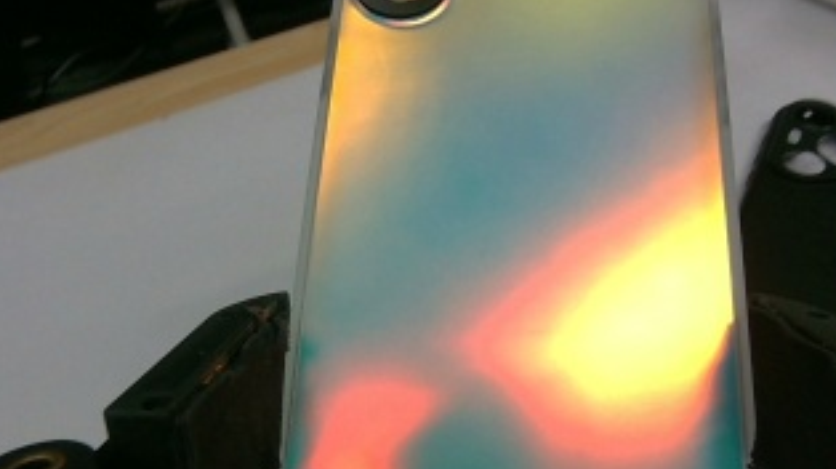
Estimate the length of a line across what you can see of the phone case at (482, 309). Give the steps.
True span ~ 6.1 cm
Endpoints: (302, 309), (733, 309)
Span in the image = 733 - 302 = 431 px
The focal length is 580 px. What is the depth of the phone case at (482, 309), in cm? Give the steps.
Depth = focal length * true span / span in the image = 580 * 6.1 / 431 = 8.2 cm
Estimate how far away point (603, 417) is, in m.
0.080
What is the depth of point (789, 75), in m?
0.309
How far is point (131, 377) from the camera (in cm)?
21.8
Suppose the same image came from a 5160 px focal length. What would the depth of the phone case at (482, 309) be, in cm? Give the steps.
Depth = focal length * true span / span in the image = 5160 * 6.1 / 431 = 73.0 cm
